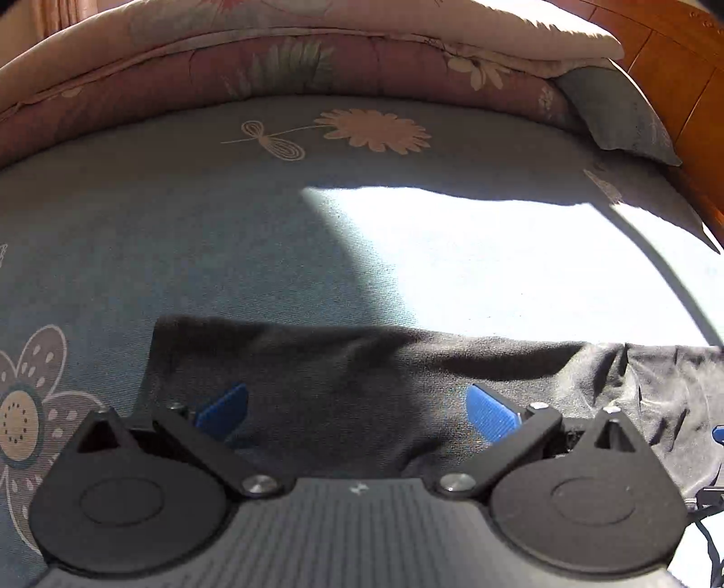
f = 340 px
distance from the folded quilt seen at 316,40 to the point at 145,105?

Roughly 24.7 cm

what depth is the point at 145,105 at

Roughly 31.8 cm

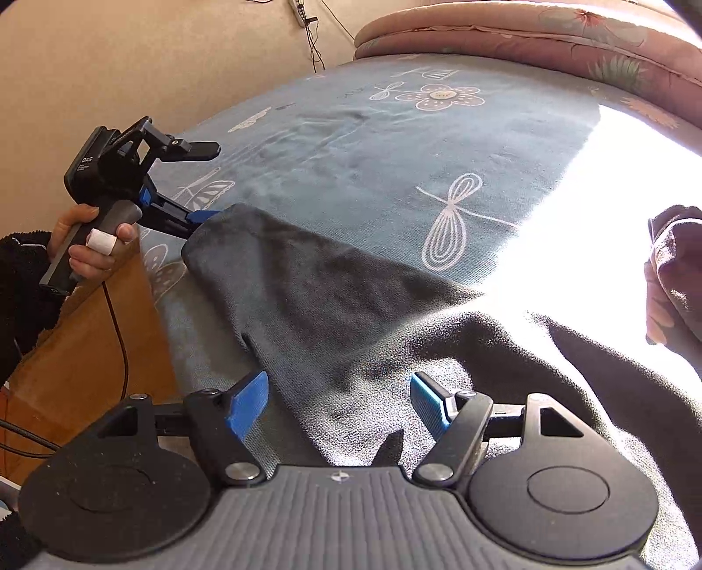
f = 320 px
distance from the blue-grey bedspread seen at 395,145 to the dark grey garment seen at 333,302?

Roughly 25.3 cm

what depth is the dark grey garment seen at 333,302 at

Roughly 22.1 cm

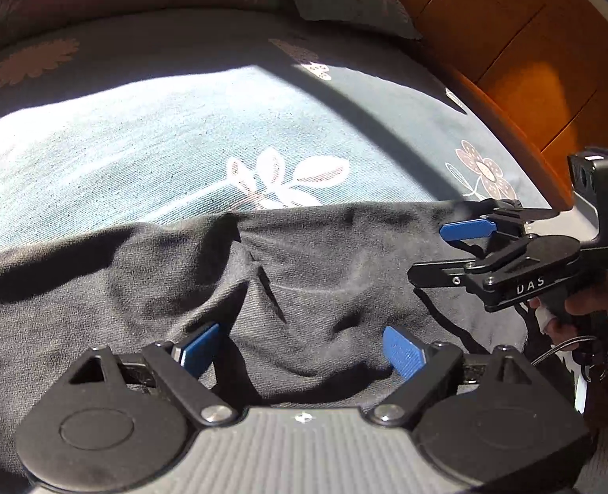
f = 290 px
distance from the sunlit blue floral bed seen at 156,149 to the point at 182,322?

Roughly 12.1 cm

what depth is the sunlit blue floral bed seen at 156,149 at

Roughly 17.6 cm

